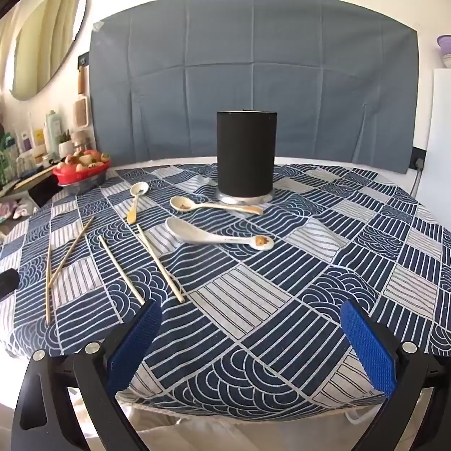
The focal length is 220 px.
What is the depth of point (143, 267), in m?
0.24
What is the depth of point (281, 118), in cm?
59.2
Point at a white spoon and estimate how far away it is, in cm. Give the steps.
Pixel: (189, 234)
Opposite edges: (166, 227), (271, 248)
Apparent size = √((271 - 166)² + (248 - 227)²) = 107 px
Real size ≈ 13.3 cm
Depth = focal length × real size / apparent size = 220 × 13.3 / 107 = 27.3 cm
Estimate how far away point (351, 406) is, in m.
0.12
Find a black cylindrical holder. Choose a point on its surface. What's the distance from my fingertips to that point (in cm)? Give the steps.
Where the fingertips would meet: at (249, 300), depth ≈ 12.9 cm
Black cylindrical holder: at (245, 133), depth ≈ 32.2 cm
Ahead = object depth - fingertip depth = 32.2 - 12.9 = 19.3 cm
Right of the fingertips ≈ -0.4 cm
Down from the fingertips ≈ -20.3 cm
Distance = √(ahead² + right² + down²) = √(19.3² + (-0.4)² + (-20.3)²) = 28.0 cm
